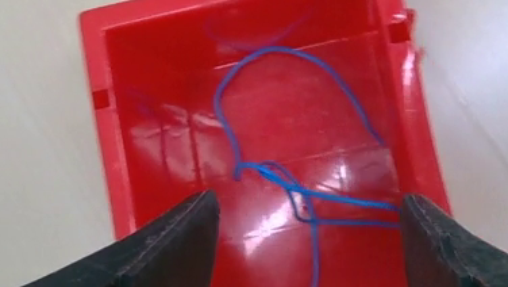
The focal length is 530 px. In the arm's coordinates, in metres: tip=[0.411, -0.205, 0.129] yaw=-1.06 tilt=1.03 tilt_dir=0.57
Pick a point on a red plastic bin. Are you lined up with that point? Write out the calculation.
Red plastic bin: at (160, 50)
Spot straight below the gripper: (339, 210)
Error right in the picture: about -0.068 m
Error up in the picture: about 0.065 m
Picture right, in the arm's axes = (cos(yaw), sin(yaw)) = (cos(-1.06), sin(-1.06)) = (0.489, -0.872)
Picture up, in the arm's axes = (-sin(yaw), cos(yaw)) = (0.872, 0.489)
Move = error right * picture right + error up * picture up = -0.068 * (0.489, -0.872) + 0.065 * (0.872, 0.489) = (0.023, 0.091) m
Target = tip + move = (0.411, -0.205) + (0.023, 0.091) = (0.434, -0.114) m
Length of the move = sqrt(0.023^2 + 0.091^2) = 0.094 m
Lined up (within 0.02 m)? 0.094 >= 0.02, so no
